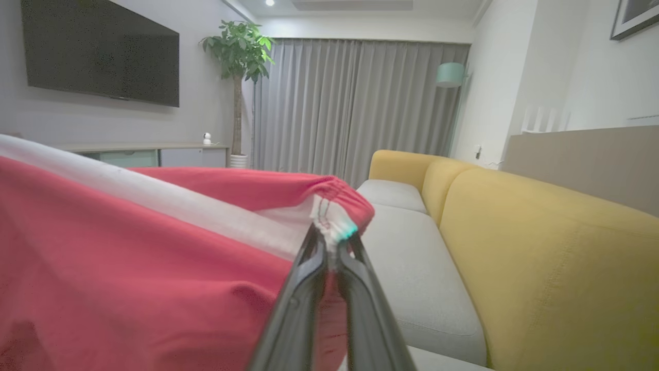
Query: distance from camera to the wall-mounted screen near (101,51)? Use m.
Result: Roughly 1.816 meters
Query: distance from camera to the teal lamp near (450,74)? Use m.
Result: Roughly 2.769 meters
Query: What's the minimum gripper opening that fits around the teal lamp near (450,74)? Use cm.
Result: Roughly 29.7 centimeters
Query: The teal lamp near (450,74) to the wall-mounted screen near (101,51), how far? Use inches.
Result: Roughly 126.5 inches
